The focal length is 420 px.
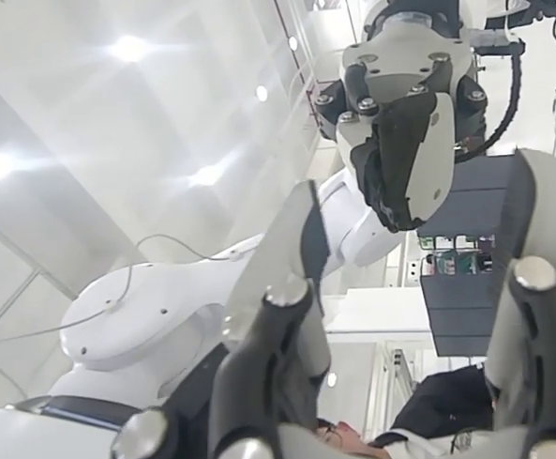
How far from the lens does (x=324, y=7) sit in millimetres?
6558

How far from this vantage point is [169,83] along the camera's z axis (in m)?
5.430

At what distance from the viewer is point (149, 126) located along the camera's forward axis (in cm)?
540.7

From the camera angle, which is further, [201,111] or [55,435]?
[201,111]

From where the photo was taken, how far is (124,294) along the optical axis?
0.511 meters

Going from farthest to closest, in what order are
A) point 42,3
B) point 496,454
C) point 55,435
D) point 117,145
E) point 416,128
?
1. point 117,145
2. point 42,3
3. point 55,435
4. point 416,128
5. point 496,454

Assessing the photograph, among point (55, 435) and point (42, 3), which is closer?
point (55, 435)

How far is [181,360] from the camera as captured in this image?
537mm

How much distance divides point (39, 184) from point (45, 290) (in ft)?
3.507

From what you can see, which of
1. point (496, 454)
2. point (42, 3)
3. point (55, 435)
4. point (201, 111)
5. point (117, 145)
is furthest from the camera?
point (201, 111)

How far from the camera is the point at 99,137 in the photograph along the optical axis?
198.99 inches

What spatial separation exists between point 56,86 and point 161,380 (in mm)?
4868

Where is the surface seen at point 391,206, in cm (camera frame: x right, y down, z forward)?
(4.6, -0.9, 16.5)

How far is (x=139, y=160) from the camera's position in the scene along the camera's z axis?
5377 millimetres

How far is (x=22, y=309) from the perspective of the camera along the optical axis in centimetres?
508.0

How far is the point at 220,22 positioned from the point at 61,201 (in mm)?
2875

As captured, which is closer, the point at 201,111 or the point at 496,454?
the point at 496,454

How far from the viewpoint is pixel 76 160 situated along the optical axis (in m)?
4.940

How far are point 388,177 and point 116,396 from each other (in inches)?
16.03

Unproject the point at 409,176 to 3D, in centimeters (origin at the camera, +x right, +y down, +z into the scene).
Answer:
(5.3, -2.1, 16.2)

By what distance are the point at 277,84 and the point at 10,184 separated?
3.439 m

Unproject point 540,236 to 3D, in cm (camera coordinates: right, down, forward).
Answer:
(5.7, 0.2, 8.0)

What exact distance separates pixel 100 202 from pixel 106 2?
82.47 inches
